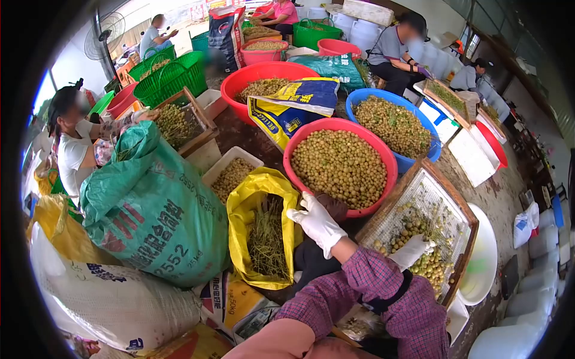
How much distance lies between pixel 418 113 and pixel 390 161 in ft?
1.480

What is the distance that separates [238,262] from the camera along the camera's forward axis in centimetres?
48.1

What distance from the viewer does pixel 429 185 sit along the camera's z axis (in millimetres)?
577

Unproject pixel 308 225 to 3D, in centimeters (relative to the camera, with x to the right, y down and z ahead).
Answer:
(0.8, 6.0, 30.5)

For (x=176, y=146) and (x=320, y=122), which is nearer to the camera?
(x=176, y=146)

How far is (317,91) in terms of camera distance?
87.6cm

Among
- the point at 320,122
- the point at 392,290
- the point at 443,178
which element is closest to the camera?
the point at 392,290

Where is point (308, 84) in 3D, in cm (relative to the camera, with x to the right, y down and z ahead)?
(2.5, -60.1, 92.8)

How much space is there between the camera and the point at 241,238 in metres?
0.493

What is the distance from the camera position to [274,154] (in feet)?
3.120

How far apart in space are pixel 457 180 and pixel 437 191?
0.455 metres

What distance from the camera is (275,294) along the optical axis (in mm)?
670

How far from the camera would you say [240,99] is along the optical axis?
39.40 inches

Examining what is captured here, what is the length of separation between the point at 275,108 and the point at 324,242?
2.389 ft

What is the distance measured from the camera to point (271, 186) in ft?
2.059

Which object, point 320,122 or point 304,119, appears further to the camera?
point 304,119

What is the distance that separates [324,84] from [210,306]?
1.277 m

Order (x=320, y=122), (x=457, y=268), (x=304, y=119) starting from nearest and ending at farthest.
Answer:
(x=457, y=268), (x=320, y=122), (x=304, y=119)

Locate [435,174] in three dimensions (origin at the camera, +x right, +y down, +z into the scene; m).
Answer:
(0.507, -0.057, 0.573)

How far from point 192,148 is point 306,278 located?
582 mm

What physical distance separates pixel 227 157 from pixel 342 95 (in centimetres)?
88.4

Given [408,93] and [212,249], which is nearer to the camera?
[212,249]

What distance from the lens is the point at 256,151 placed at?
3.110ft
